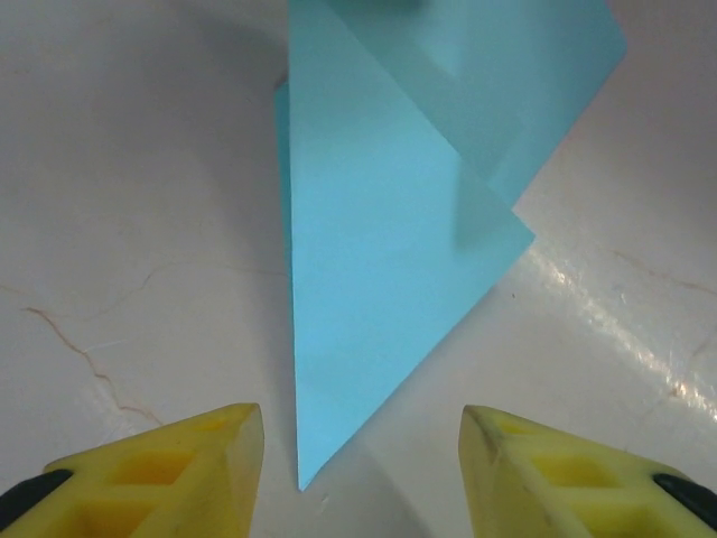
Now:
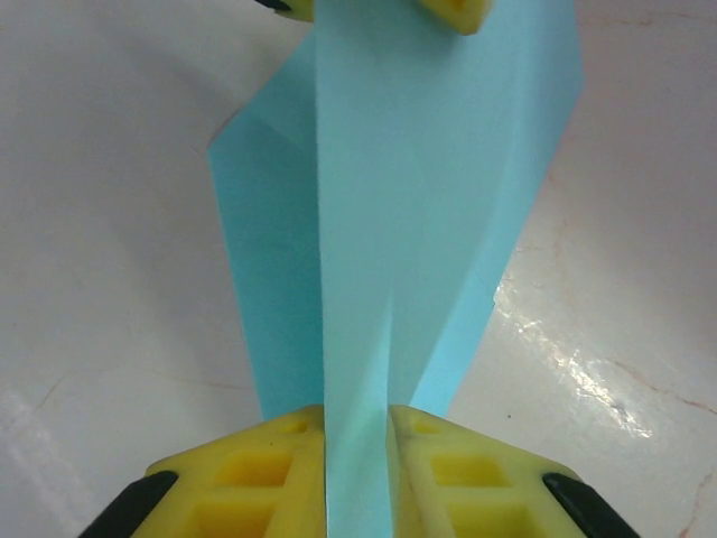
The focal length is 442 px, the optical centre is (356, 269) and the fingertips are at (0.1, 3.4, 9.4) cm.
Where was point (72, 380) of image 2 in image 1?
[162, 271]
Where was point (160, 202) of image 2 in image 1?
[229, 136]
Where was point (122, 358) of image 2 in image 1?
[199, 254]
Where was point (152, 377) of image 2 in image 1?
[221, 267]
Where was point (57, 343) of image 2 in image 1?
[151, 245]
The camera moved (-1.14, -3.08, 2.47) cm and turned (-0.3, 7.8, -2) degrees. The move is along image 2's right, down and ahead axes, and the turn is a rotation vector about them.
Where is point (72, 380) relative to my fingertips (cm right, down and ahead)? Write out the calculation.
In image 1: (162, 271)
Lens distortion: small
Without the rotation = (162, 271) rotated by (0.3, -7.8, 2) degrees = (85, 260)
Disparity in y = 260 - 380 = -120 px
Pixels from centre = 260 - 269 = -9 px
Depth = (focal length × move down - pixels from centre × move ahead) / disparity = (442 × (-3.08) - (-9) × 2.47) / (-120) = (-1361.36 - (-22.23)) / (-120) = -1339.13 / (-120) = 11.2 cm
Right of the camera = (x - centre x) × depth / focal length = (72 - 356) × 11.2 / 442 = -7.2 cm
Down from the camera = (y - centre y) × depth / focal length = (380 - 269) × 11.2 / 442 = 2.8 cm
From the fingertips = (right, down, depth) - fingertips = (-7.2, 2.8, 11.2) - (0.1, 3.4, 9.4) = (-7.3, -0.6, 1.8) cm
Would the fingertips close on that exact spot? no
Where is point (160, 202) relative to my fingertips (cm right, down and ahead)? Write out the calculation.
In image 1: (229, 136)
Lens distortion: small
Without the rotation = (229, 136) rotated by (0.3, -7.8, 2) degrees = (166, 121)
Disparity in y = 121 - 202 = -81 px
Pixels from centre = 121 - 269 = -148 px
Depth = (focal length × move down - pixels from centre × move ahead) / disparity = (442 × (-3.08) - (-148) × 2.47) / (-81) = (-1361.36 - (-365.56)) / (-81) = -995.8 / (-81) = 12.3 cm
Right of the camera = (x - centre x) × depth / focal length = (160 - 356) × 12.3 / 442 = -5.5 cm
Down from the camera = (y - centre y) × depth / focal length = (202 - 269) × 12.3 / 442 = -1.9 cm
From the fingertips = (right, down, depth) - fingertips = (-5.5, -1.9, 12.3) - (0.1, 3.4, 9.4) = (-5.6, -5.3, 2.9) cm
Would the fingertips close on that exact spot? no
